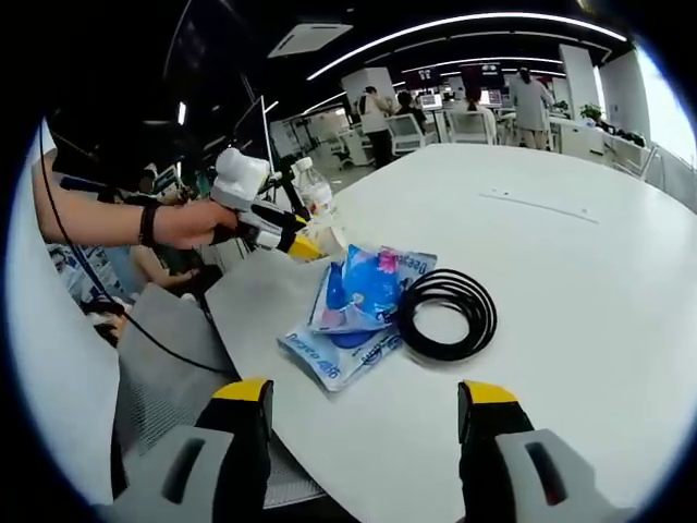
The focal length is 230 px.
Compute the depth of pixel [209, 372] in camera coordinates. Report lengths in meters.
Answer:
0.298 meters
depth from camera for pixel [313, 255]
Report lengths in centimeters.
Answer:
33.5 centimeters
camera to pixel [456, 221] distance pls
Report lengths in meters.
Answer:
0.398 meters
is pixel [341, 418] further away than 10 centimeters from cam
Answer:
yes
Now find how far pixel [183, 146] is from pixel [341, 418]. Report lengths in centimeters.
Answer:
172.8 centimeters
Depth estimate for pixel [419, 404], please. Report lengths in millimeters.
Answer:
185 millimeters
